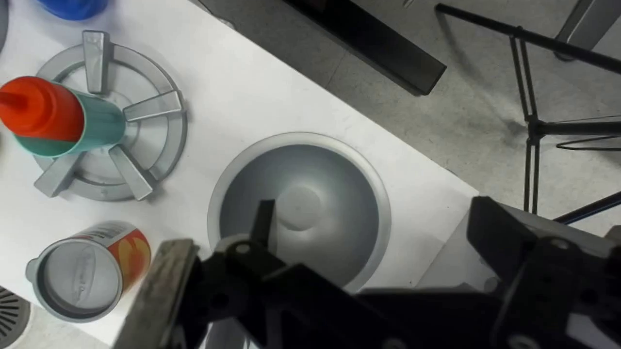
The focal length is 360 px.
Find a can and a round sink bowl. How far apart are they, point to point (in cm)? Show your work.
Can: at (80, 276), depth ≈ 27.5 cm
Round sink bowl: at (339, 209), depth ≈ 34.4 cm
Difference across the image ≈ 21.0 cm
Depth difference = 34.4 - 27.5 = 6.9 cm
Distance = sqrt(difference across the image^2 + depth difference^2) = sqrt(21.0^2 + 6.9^2) = 22.1 cm
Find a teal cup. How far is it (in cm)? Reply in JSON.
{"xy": [105, 118], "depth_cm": 27.0}
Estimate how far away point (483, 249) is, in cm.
14.9
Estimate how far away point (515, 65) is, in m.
0.825
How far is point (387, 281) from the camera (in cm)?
35.2
